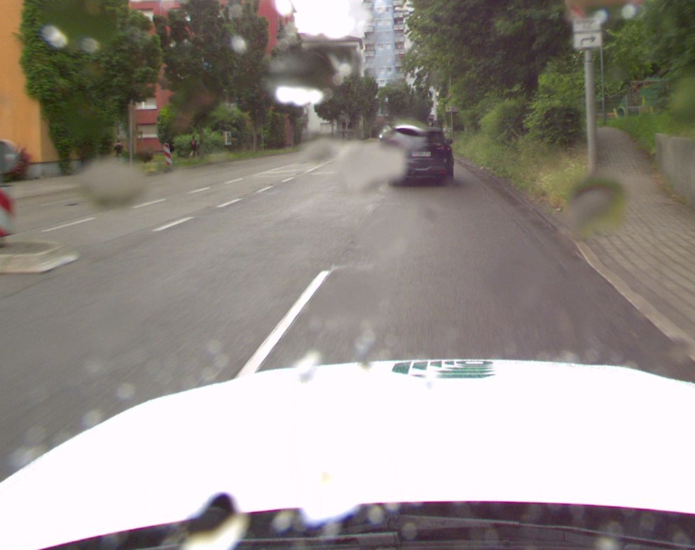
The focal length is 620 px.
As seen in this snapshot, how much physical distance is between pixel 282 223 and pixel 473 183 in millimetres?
7069

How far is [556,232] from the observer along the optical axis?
8.64 meters

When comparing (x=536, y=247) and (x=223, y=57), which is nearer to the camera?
(x=536, y=247)

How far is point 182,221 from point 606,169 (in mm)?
8547

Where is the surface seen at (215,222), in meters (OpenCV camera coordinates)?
(-2.17, -0.93, 10.89)

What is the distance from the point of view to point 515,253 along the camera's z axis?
7.37 m

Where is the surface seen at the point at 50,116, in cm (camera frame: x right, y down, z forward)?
(-1266, -686, 2784)

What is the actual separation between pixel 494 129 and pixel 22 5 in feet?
67.0

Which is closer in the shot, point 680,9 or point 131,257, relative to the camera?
point 131,257

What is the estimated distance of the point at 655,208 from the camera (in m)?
8.66

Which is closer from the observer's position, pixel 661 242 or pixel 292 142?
pixel 661 242

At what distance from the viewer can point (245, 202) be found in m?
13.8

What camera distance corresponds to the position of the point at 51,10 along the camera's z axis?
1067 inches

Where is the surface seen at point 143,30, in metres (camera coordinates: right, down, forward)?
(-9.02, -10.63, 27.21)

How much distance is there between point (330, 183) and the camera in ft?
58.1

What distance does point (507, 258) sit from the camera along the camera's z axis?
6996 mm

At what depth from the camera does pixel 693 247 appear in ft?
21.3

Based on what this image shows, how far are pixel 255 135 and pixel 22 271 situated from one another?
169 feet

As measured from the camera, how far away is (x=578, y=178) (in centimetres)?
1078

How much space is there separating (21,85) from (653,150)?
25361 millimetres

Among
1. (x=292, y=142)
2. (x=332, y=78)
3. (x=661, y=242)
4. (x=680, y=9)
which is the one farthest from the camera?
(x=332, y=78)

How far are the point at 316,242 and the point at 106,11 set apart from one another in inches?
1170

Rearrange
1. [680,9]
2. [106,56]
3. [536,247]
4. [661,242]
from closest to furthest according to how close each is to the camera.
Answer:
1. [661,242]
2. [536,247]
3. [680,9]
4. [106,56]
